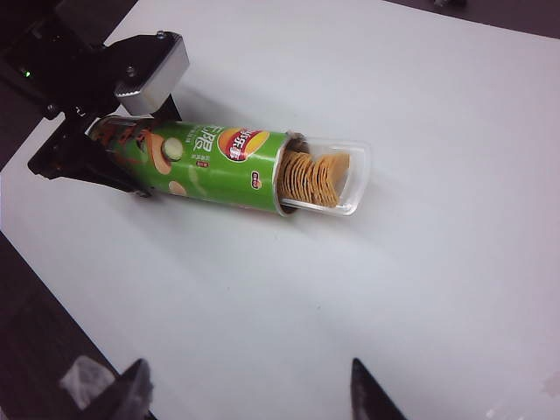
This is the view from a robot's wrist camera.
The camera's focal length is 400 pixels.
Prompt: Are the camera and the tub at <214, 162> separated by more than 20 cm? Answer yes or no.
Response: yes

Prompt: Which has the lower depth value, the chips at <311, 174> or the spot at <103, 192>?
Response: chips at <311, 174>

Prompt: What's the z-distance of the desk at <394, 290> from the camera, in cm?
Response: 30.6

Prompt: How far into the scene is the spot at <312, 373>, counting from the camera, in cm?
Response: 30.2

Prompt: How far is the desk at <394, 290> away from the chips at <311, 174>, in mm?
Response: 111

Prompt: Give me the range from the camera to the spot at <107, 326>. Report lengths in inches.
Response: 14.7

